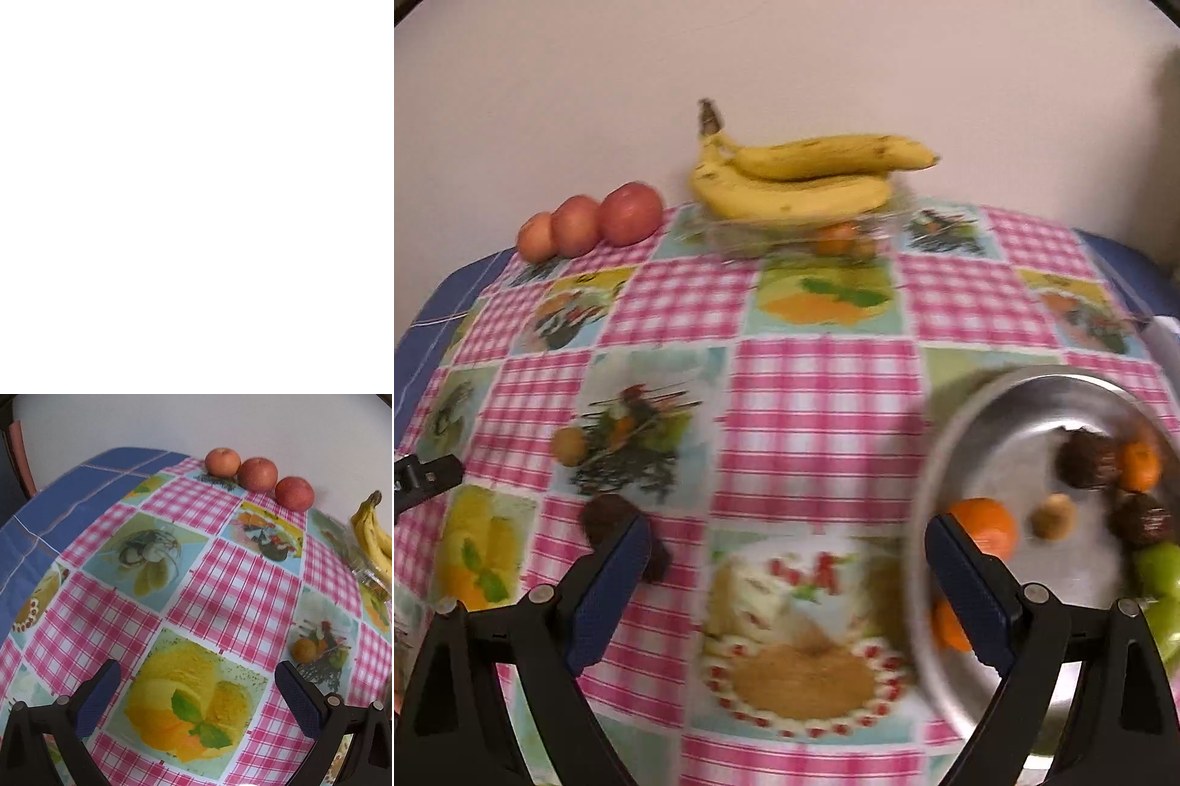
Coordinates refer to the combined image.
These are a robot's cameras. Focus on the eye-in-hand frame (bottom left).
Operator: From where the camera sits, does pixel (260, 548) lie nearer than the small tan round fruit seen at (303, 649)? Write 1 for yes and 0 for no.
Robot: 0
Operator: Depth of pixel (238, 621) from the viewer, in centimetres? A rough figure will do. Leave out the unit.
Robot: 18
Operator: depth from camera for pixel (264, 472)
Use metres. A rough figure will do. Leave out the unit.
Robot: 0.27
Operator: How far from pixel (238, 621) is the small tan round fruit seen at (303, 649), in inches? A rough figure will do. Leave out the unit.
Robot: 3
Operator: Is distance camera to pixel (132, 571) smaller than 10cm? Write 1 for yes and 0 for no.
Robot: 0
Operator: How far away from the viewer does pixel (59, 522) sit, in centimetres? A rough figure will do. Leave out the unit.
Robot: 23
